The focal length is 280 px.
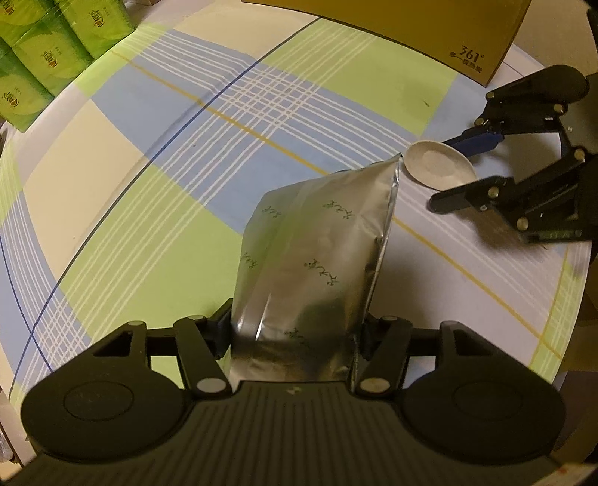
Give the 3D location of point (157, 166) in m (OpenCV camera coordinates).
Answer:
(-0.113, -0.060, 0.208)

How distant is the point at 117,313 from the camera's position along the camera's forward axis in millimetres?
175

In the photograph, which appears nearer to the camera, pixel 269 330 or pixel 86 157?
pixel 269 330

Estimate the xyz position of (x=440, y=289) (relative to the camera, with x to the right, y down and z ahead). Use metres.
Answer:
(0.096, 0.033, 0.164)

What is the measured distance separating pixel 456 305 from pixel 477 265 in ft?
0.11

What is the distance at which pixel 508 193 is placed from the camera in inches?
4.57

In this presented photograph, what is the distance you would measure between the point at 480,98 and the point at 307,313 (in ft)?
0.88

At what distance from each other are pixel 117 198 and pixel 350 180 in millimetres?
191

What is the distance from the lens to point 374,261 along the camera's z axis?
0.12 metres

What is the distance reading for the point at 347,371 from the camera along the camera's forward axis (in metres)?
0.11

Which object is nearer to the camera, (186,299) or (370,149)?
(186,299)

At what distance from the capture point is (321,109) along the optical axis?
212mm

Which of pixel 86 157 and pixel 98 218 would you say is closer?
pixel 98 218

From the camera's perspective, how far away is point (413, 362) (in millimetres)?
152

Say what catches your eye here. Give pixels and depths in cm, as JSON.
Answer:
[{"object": "silver foil pouch", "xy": [318, 254], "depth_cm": 11.9}]

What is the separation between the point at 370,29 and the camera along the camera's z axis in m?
0.24

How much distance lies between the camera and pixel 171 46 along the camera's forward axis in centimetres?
25.9

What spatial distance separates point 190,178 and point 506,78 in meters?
0.36
